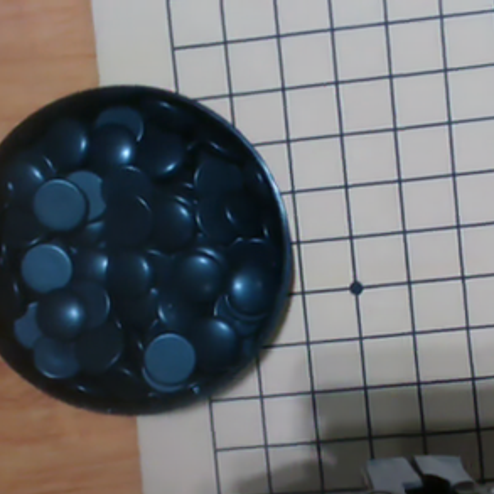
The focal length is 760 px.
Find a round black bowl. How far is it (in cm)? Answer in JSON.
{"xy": [128, 252], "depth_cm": 30.9}
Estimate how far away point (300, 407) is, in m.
0.34
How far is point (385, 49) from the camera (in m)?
0.34
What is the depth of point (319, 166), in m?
0.34
